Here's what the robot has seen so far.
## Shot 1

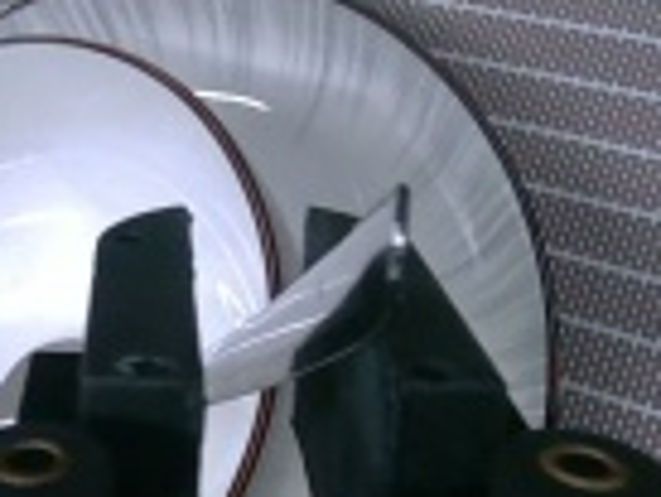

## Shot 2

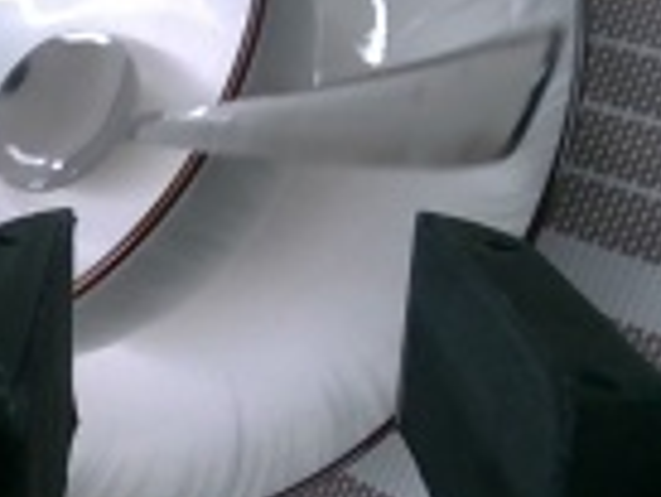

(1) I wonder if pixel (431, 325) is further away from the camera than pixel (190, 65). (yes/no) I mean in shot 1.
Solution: No.
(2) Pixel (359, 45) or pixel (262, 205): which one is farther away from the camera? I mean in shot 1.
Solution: My answer is pixel (359, 45).
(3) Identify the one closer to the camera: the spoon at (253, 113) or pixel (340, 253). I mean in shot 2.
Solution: Looks like the spoon at (253, 113).
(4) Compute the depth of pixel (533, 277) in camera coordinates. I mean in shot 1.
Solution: The camera is 19.9cm from pixel (533, 277).
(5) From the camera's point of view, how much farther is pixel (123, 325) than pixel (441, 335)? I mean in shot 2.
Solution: Something like 6.8cm.
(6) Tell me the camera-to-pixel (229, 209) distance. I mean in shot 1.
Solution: That's 17.6cm.
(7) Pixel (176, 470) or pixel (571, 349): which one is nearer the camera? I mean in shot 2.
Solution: Looks like pixel (571, 349).
